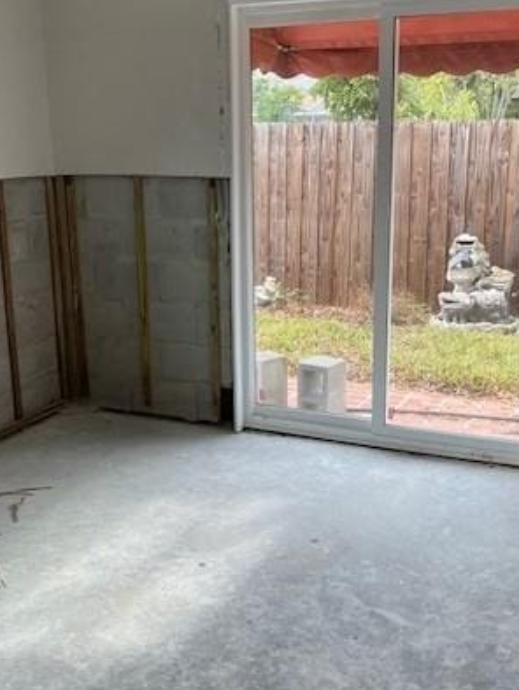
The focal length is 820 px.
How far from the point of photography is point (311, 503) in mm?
3691

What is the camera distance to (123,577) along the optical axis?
10.1 ft

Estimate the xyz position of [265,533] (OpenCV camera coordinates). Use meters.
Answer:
(0.03, 0.79, 3.42)

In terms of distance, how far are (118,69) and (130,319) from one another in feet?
4.59

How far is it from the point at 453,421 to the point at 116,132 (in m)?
2.43

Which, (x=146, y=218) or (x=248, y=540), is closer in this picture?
(x=248, y=540)

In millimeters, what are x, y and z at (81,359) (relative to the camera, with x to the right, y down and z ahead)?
(-1103, 94, 5105)

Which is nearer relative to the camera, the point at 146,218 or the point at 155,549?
the point at 155,549

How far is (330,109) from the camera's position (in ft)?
13.6

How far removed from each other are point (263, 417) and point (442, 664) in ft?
7.57

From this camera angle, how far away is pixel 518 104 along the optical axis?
378cm

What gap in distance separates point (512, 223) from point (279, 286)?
50.7 inches

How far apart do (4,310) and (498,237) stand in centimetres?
267

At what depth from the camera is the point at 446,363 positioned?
4.27m

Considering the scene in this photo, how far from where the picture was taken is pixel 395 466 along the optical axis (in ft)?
13.5

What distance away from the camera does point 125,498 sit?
3802 millimetres

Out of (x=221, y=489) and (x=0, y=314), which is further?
(x=0, y=314)

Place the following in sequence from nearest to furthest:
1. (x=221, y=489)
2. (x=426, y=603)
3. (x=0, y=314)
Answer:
1. (x=426, y=603)
2. (x=221, y=489)
3. (x=0, y=314)

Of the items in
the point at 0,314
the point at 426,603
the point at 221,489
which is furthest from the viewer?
the point at 0,314

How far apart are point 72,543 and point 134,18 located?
2.77 meters

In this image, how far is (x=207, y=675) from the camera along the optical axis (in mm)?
2493

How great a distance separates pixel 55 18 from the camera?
182 inches

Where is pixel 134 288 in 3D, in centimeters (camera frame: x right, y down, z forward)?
(-73, -33, 481)
